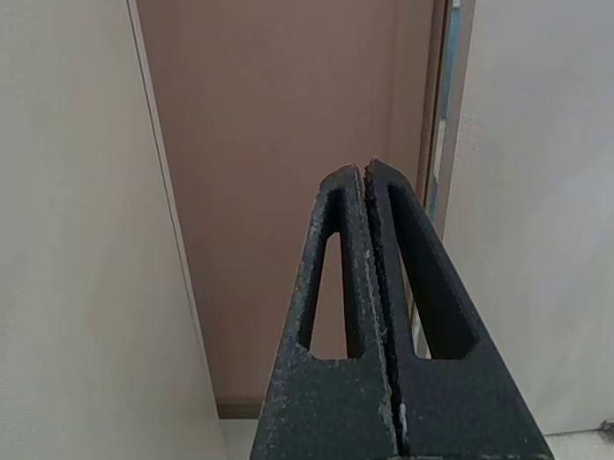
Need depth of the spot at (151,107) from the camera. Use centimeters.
53.5 centimeters
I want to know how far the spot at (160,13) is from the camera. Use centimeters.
58.0 centimeters
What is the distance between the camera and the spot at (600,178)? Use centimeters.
59.8 centimeters
